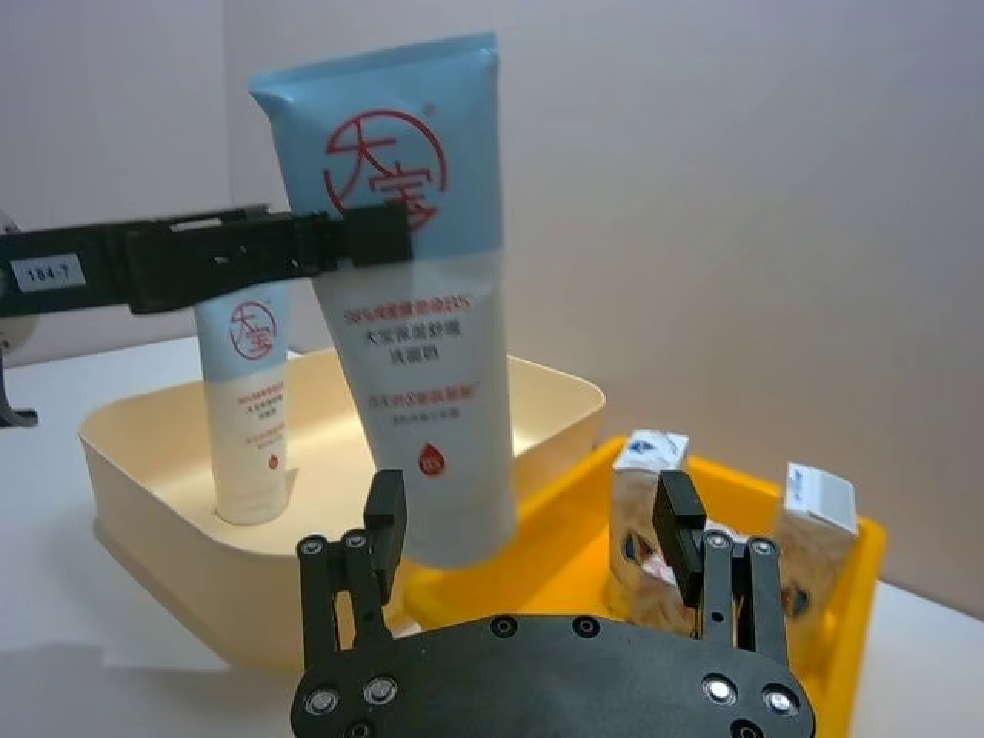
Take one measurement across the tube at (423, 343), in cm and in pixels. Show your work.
Actual span: about 17.3 cm
Edges: (371, 55), (463, 564)
Span in pixels = sqrt((463 - 371)^2 + (564 - 55)^2) = 517 px
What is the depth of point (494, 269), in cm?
18.8
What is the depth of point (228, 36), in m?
0.759
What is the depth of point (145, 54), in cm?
68.9
